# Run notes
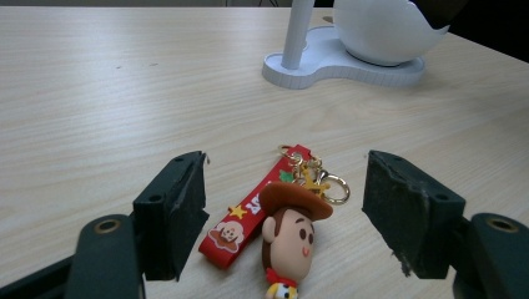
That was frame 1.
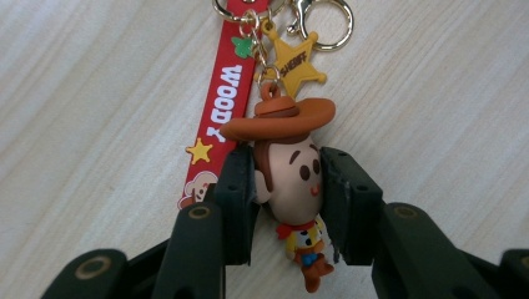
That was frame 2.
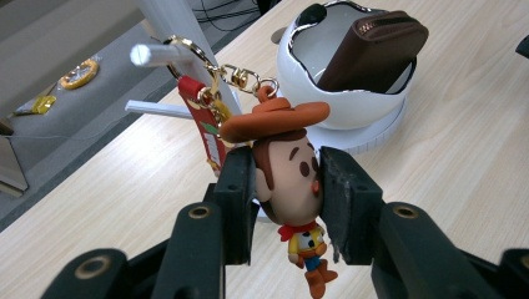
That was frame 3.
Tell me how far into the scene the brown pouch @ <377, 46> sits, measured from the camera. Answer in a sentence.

Seen from the camera, the brown pouch @ <377, 46> lies at a depth of 19.8 cm.

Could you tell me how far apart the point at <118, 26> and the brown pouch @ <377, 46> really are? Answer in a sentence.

The estimated distance from the brown pouch @ <377, 46> to the point at <118, 26> is 157.5 cm.

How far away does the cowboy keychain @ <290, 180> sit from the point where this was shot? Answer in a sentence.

The cowboy keychain @ <290, 180> sits 9.0 cm from the camera.

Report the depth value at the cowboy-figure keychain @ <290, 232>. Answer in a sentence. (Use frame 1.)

Seen from the camera, the cowboy-figure keychain @ <290, 232> lies at a depth of 12.2 cm.

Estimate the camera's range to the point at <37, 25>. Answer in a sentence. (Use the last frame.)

The point at <37, 25> lies at roughly 115.9 cm from the camera.

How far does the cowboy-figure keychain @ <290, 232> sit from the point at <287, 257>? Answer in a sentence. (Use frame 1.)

From the point at <287, 257> to the cowboy-figure keychain @ <290, 232> it is 1.1 cm.

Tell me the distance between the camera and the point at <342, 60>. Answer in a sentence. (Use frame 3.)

From the lens, the point at <342, 60> is about 21.4 cm away.

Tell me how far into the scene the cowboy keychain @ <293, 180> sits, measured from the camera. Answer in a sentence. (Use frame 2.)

The camera is separated from the cowboy keychain @ <293, 180> by 7.4 cm.

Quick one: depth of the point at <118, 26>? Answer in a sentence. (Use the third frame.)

The point at <118, 26> is at a depth of 140.0 cm.

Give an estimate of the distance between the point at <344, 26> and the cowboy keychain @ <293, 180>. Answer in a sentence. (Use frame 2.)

The Euclidean distance from the point at <344, 26> to the cowboy keychain @ <293, 180> measures 7.1 cm.

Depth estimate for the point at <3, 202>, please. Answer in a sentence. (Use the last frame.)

Looking through the camera, the point at <3, 202> is about 138.1 cm away.

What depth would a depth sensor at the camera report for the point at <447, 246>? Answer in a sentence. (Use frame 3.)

In camera coordinates, the point at <447, 246> has a depth of 5.6 cm.

